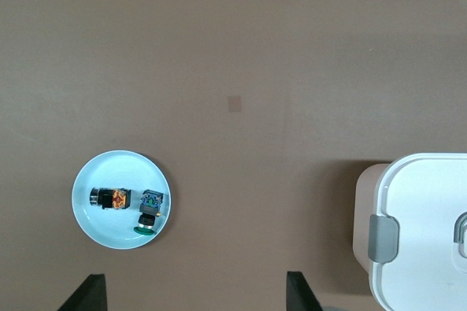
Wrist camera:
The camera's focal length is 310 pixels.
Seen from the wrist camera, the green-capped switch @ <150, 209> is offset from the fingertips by 11 centimetres left.
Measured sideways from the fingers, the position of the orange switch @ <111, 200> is 18 centimetres left.
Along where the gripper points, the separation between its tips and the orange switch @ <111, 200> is 38 centimetres.
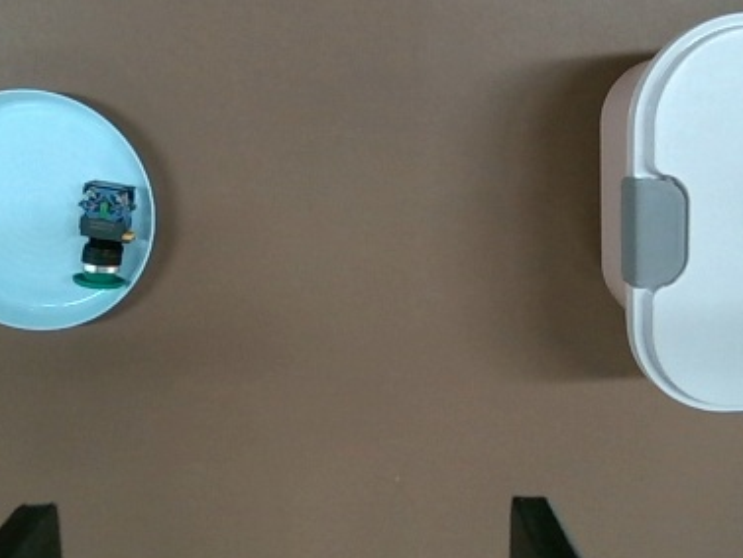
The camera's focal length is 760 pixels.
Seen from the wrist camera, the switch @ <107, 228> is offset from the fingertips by 16 centimetres left.
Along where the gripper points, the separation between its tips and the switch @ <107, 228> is 40 centimetres.
